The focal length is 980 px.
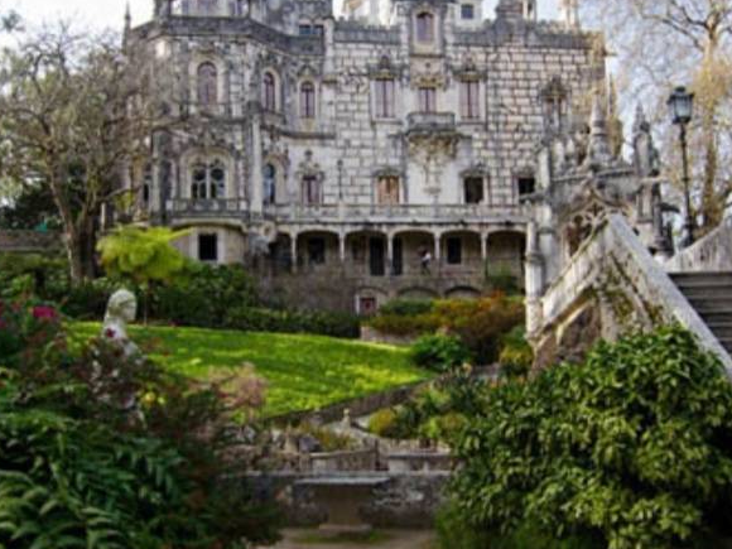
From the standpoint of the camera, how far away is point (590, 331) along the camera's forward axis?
1483 centimetres

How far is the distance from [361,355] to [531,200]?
7091 mm

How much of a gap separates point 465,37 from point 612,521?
147 feet

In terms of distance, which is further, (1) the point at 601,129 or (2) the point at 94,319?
(2) the point at 94,319

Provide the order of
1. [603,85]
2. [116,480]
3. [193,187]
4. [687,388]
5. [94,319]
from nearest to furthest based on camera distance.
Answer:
[116,480], [687,388], [603,85], [94,319], [193,187]

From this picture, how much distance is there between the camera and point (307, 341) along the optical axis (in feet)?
103

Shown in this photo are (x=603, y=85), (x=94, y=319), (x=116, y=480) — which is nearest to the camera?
(x=116, y=480)

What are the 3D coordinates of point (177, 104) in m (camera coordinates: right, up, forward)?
(-8.44, 7.63, 43.70)

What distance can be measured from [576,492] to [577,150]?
2617 cm

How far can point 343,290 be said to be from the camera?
43.9 metres

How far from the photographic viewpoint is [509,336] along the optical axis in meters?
32.5

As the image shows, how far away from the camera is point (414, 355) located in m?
31.2

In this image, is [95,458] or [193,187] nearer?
[95,458]

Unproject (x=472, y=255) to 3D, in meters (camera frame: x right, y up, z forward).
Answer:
(5.15, 0.93, 47.48)

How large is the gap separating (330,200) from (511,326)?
16691 millimetres

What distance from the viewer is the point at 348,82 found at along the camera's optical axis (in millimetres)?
49285

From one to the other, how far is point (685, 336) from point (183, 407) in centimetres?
521

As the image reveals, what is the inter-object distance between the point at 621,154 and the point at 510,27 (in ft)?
77.7

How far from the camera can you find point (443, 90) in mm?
49710

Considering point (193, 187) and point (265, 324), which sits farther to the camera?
point (193, 187)

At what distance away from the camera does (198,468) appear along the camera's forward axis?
5.58 meters

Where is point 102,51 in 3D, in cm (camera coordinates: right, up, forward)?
(-987, 839, 3656)

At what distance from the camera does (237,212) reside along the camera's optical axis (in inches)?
1729
